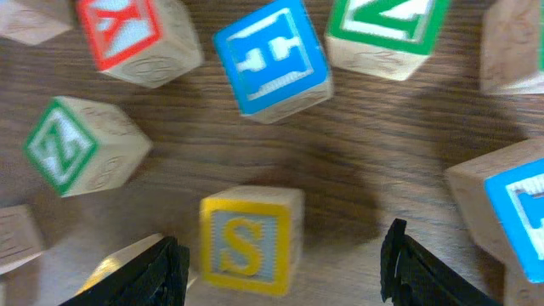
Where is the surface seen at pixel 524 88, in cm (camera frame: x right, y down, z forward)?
(8.2, -2.0, 8.8)

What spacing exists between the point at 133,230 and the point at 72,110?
65 millimetres

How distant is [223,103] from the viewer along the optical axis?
5.07 inches

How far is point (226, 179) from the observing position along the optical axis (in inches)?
5.06

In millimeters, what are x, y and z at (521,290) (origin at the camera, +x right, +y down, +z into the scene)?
(83, 45, 90)

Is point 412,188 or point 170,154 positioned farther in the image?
point 170,154

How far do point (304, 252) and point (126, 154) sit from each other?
9.4cm

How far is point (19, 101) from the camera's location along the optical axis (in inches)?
6.33

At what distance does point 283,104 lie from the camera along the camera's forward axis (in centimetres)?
9.5

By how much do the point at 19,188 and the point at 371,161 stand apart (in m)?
0.195

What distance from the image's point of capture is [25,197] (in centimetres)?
15.9

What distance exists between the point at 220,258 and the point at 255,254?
13 millimetres

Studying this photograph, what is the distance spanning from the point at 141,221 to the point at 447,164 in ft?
0.464

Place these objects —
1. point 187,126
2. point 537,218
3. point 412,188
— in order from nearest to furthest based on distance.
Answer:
1. point 537,218
2. point 412,188
3. point 187,126

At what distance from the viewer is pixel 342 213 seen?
0.115m

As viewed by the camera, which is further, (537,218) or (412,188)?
(412,188)

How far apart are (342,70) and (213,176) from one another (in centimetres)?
7.4

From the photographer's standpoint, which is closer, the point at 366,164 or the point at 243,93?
the point at 243,93

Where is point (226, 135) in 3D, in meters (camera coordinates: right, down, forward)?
(-0.020, -0.008, 0.128)

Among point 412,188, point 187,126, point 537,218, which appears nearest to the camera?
point 537,218

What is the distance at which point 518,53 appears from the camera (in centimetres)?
8.0

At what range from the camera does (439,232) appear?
0.106m

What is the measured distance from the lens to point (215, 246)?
9.4 centimetres
